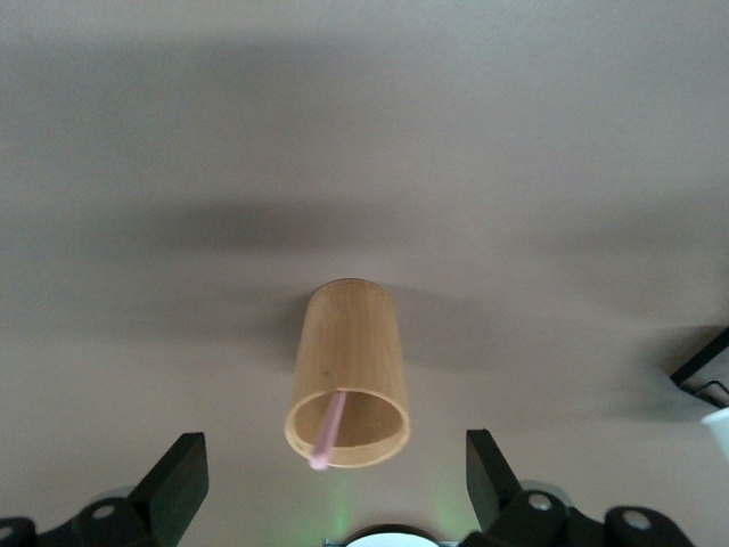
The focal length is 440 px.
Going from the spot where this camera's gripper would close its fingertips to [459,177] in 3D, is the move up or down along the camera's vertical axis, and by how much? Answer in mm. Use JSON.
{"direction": "up", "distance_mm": 133}

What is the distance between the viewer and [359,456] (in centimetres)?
31.0

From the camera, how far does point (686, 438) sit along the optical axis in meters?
0.477

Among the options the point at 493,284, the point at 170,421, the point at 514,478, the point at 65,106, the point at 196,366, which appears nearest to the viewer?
the point at 514,478

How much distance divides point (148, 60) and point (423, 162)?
197mm

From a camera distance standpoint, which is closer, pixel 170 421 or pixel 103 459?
pixel 170 421

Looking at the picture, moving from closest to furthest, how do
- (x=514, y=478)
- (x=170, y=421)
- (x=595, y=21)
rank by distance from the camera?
(x=514, y=478) → (x=595, y=21) → (x=170, y=421)

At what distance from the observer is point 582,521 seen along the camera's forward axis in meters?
0.104

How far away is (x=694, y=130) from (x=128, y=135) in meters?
0.402

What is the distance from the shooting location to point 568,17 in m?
0.273

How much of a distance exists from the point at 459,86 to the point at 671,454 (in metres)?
0.475

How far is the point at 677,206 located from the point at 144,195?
41.1cm

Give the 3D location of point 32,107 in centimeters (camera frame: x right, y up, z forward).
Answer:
(-23.3, 11.7, 30.4)

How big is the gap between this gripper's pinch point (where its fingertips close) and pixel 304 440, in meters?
0.154

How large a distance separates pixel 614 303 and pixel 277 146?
0.313m

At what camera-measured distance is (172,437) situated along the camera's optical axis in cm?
48.5

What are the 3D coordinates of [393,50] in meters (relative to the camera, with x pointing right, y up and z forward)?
(0.017, 0.145, 0.284)

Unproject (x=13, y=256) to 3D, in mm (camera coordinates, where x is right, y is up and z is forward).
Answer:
(-297, 15, 366)

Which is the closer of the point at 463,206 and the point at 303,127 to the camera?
the point at 303,127

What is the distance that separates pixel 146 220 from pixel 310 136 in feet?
0.492

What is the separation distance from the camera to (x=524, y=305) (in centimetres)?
38.8

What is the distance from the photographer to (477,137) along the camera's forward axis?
31.2 cm

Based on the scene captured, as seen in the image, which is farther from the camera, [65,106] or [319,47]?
[65,106]

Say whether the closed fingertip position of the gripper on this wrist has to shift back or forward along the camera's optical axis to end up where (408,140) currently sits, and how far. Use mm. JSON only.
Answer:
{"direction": "forward", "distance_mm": 150}

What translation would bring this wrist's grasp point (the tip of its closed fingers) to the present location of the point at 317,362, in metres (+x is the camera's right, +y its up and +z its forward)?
(-0.022, 0.002, 0.129)

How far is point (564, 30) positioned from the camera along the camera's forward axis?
0.276m

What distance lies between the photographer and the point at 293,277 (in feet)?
1.227
